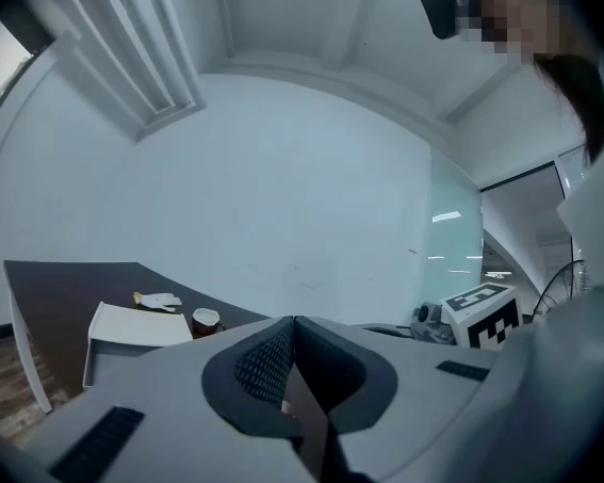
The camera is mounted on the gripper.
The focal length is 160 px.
Input: Work out how far point (411,212) is from the camera's viewpoint. In cm, please. Answer in a sentence.
Output: Seen from the camera, point (411,212) lies at a depth of 115.2 cm.
Input: Give the depth of point (328,182) relative to the camera. In cm, please. Tell me briefly.
Output: The distance from the camera to point (328,182) is 105.7 cm.
Input: From this vantage point, how far off is point (303,111), in cm? Tell me briefly.
Output: The range from the camera to point (303,111) is 110.3 cm.
Input: What is the depth value of point (234,99), in cm? Tell me briefly.
Output: The depth at point (234,99) is 103.5 cm.
Input: Is point (189,231) at less than 150 cm from the camera? True or false?
Output: true
Input: Please give distance of point (180,134) from point (411,212). In cm, please. Answer in a sentence.
Output: A string stretched from point (180,134) to point (411,212) would measure 194.8 cm.
Input: Camera distance of point (353,317), in cm? Tell me briefly.
Output: The camera is separated from point (353,317) by 99.6 cm.
